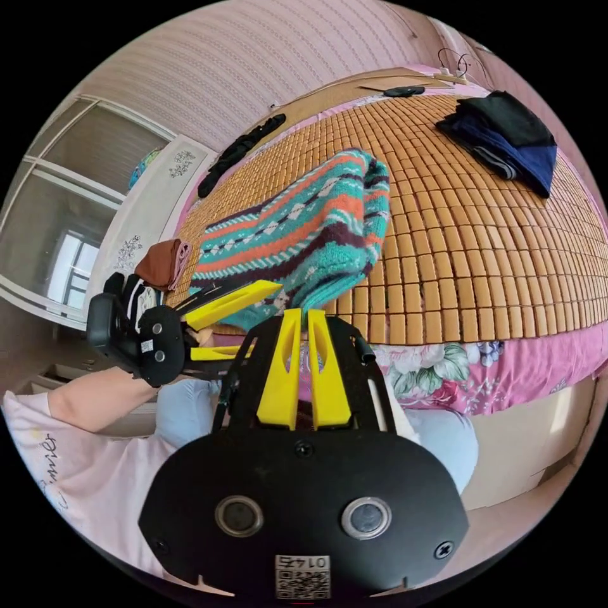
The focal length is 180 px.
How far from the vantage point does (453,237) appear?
17.6 centimetres

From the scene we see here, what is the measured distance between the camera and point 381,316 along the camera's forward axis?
0.708ft

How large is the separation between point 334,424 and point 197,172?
6.534 feet

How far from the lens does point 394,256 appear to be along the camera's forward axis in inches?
8.68

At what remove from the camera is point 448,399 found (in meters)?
0.159

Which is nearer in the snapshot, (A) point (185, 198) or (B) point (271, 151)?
(B) point (271, 151)

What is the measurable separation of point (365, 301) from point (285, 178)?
1.436 ft

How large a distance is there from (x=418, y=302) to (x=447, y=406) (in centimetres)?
14.5

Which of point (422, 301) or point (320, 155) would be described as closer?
point (422, 301)

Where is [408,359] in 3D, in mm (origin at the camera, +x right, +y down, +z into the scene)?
(129, 60, 191)

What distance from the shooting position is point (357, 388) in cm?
6.7

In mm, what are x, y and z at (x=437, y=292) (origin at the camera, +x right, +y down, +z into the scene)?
(165, -21, 181)

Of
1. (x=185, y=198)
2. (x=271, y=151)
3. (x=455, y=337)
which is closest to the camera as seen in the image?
(x=455, y=337)

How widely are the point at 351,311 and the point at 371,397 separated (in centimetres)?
18.3

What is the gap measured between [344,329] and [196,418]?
0.505 metres

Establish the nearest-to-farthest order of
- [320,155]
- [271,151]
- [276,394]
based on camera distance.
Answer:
[276,394], [320,155], [271,151]

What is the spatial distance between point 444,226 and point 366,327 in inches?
7.22

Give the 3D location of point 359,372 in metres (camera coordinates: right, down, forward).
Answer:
(0.025, 0.027, 0.074)

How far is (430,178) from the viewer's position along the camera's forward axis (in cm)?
20.1

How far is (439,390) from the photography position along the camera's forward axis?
0.540 feet

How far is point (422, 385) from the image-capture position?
0.176 metres

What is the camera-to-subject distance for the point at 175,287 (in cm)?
69.1
